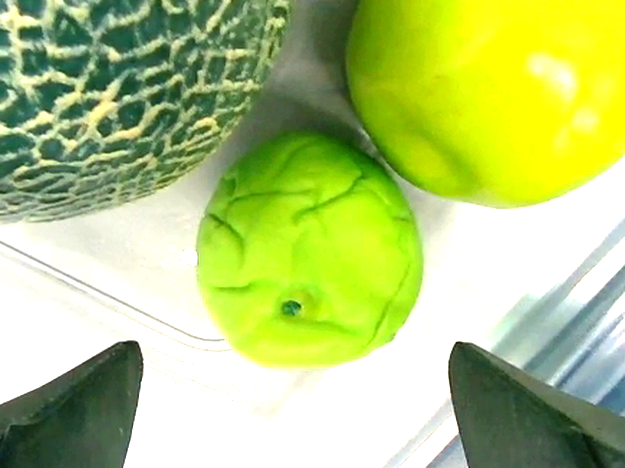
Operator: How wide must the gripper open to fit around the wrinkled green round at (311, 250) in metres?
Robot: 0.060
